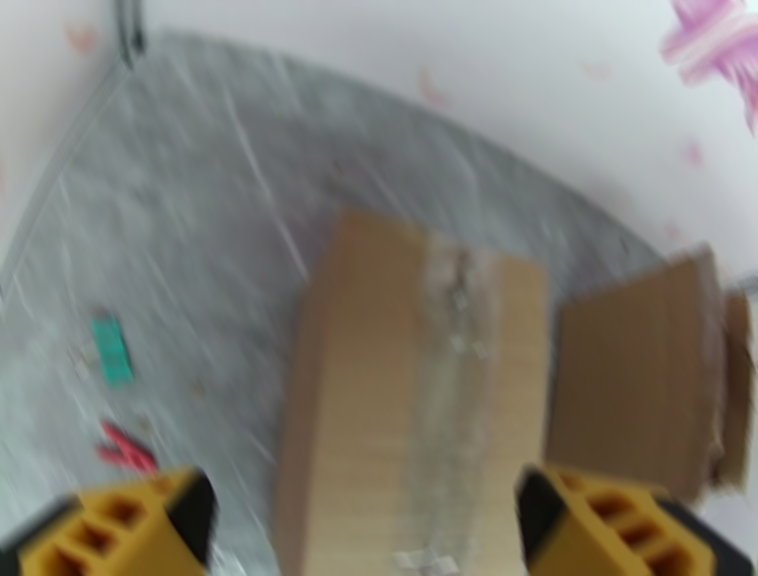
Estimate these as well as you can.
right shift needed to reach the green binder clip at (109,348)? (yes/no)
no
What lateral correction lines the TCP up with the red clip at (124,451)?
left: 8.0 inches
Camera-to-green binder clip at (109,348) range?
10.6 inches
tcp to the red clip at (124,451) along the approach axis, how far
4.5 inches
